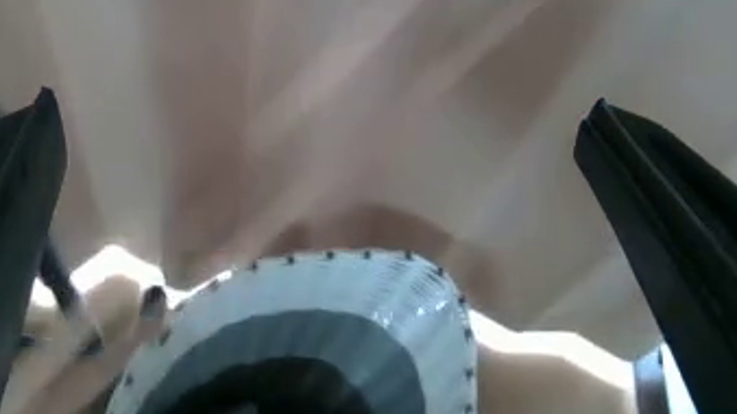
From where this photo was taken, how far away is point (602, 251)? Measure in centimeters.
Approx. 89.3 cm.
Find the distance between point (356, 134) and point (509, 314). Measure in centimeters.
Approx. 54.4 cm.
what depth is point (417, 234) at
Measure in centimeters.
Approx. 87.8 cm.
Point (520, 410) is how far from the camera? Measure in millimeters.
Approx. 1214 mm.
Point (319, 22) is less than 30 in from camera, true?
Yes.
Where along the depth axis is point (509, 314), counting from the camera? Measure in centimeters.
Approx. 111.6 cm.
